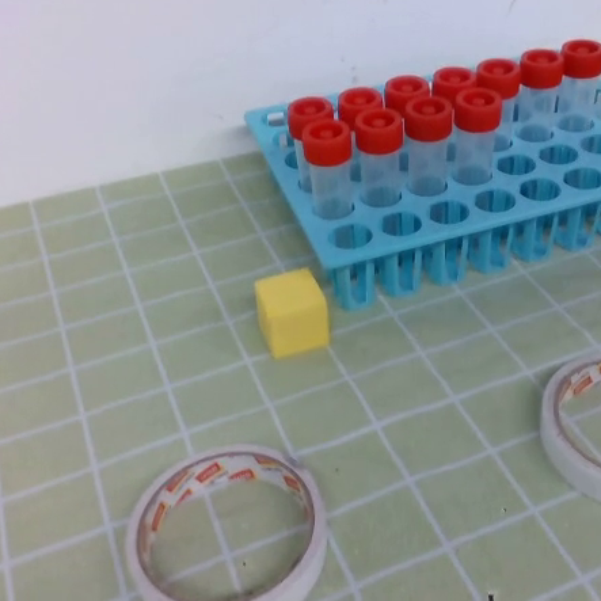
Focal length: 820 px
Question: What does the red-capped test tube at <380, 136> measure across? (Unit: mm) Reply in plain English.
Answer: The estimated width of the red-capped test tube at <380, 136> is 26 mm.

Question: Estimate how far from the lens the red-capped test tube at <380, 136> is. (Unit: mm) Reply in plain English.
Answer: From the look of it, the red-capped test tube at <380, 136> is 524 mm from the camera.

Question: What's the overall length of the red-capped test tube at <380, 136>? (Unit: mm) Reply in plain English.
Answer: End to end, the red-capped test tube at <380, 136> spans about 66 mm.

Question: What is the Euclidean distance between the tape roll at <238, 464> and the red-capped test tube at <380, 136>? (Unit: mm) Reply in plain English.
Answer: The vector from the tape roll at <238, 464> to the red-capped test tube at <380, 136> has a length of 221 mm.

